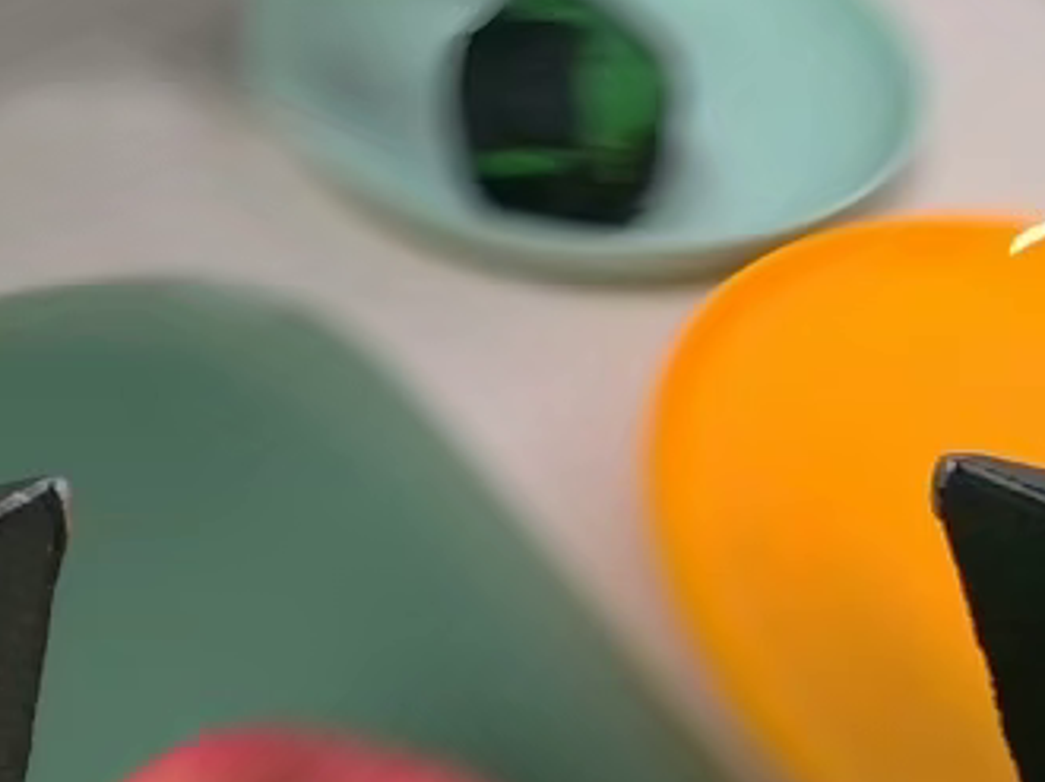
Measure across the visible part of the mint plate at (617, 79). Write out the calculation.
Real span ≈ 19.9 cm
Edges: (245, 79), (919, 79)
Span in the image = 919 − 245 = 674 px
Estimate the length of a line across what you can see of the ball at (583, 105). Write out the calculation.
Real span ≈ 5.4 cm
Edges: (458, 90), (665, 116)
Span in the image = √((665 − 458)² + (116 − 90)²) = 209 px
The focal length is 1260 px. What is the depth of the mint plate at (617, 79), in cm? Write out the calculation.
Distance = focal length × real span ÷ span in the image = 1260 × 19.9 ÷ 674 = 37.2 cm
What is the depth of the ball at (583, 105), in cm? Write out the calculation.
Distance = focal length × real span ÷ span in the image = 1260 × 5.4 ÷ 209 = 32.6 cm
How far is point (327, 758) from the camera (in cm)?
15.8
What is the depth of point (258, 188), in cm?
33.9
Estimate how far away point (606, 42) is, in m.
0.322
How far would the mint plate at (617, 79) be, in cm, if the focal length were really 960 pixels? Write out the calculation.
Distance = focal length × real span ÷ span in the image = 960 × 19.9 ÷ 674 = 28.3 cm
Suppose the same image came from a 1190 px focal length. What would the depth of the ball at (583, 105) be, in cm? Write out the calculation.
Distance = focal length × real span ÷ span in the image = 1190 × 5.4 ÷ 209 = 30.7 cm
